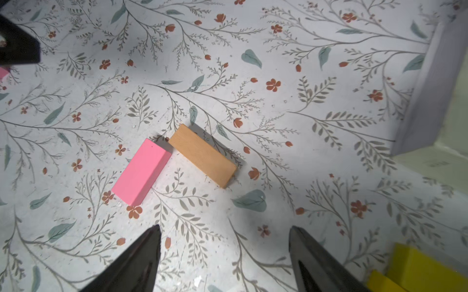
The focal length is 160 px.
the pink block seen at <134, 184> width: 0.03 metres
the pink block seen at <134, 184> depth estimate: 0.16 metres
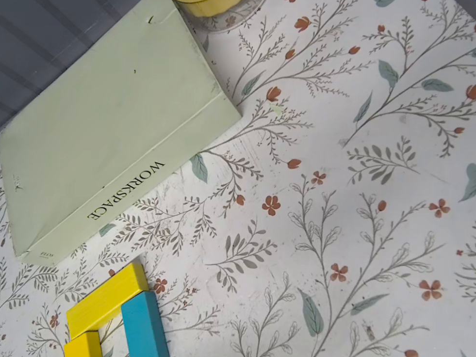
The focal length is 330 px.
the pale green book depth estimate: 0.33 metres
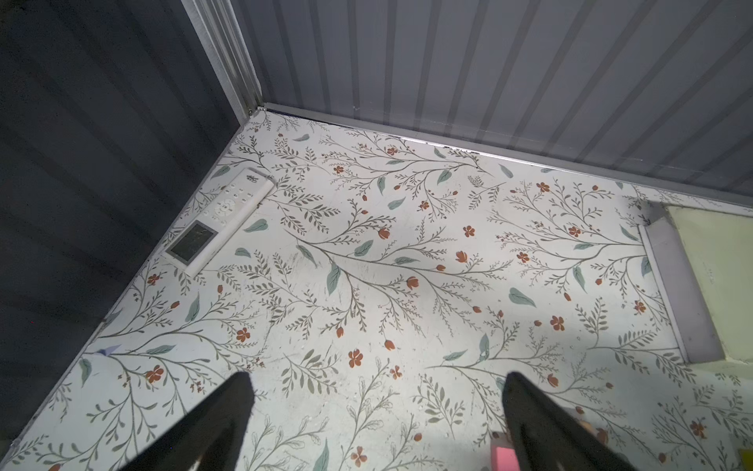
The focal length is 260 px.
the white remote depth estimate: 0.33 metres
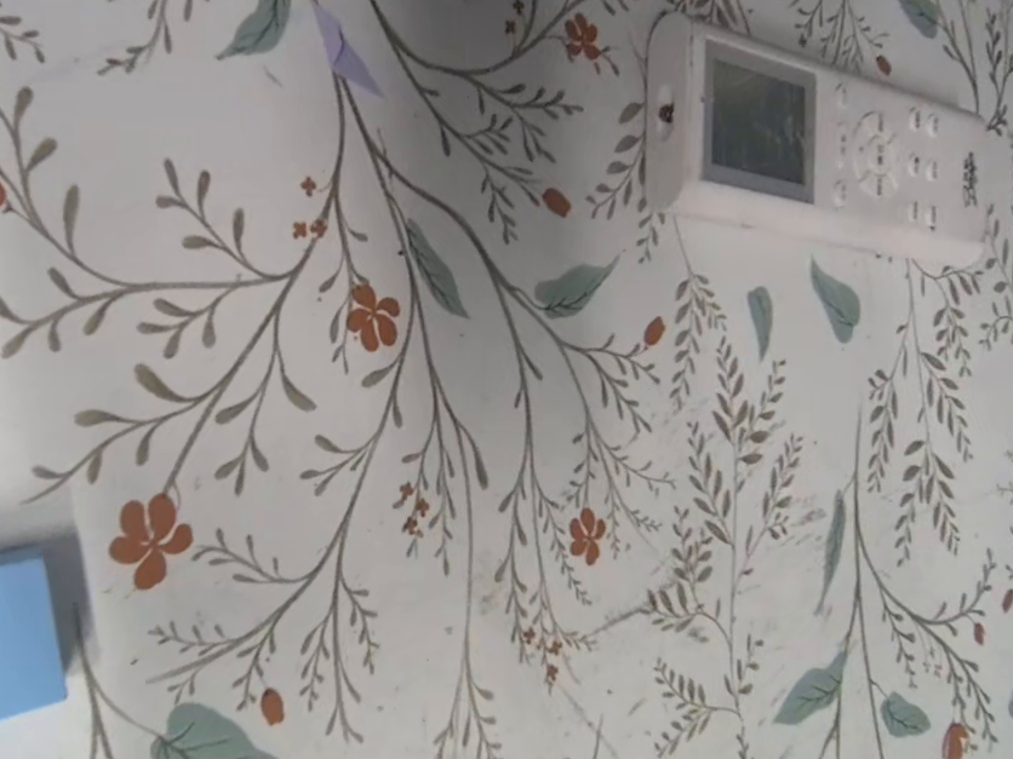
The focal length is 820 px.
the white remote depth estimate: 0.26 metres
